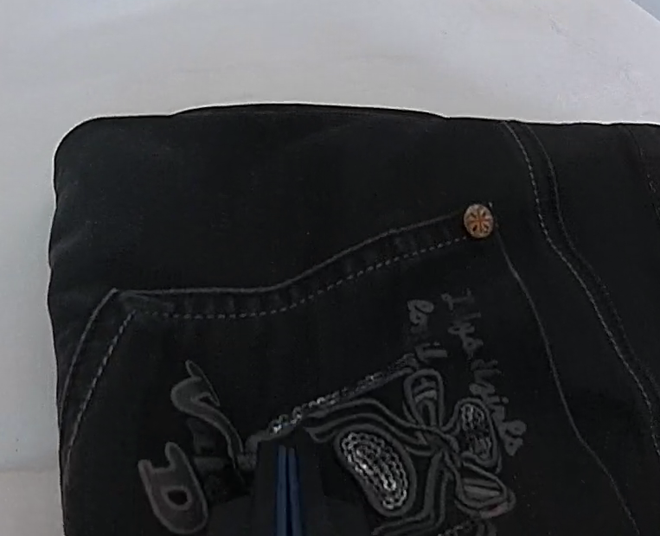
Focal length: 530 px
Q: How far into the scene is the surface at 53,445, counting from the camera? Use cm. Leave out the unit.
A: 14.5
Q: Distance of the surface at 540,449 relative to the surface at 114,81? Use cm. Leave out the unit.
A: 28.0
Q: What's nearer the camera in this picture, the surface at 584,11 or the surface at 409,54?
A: surface at 409,54
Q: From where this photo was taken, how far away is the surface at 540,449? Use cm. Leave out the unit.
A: 14.1
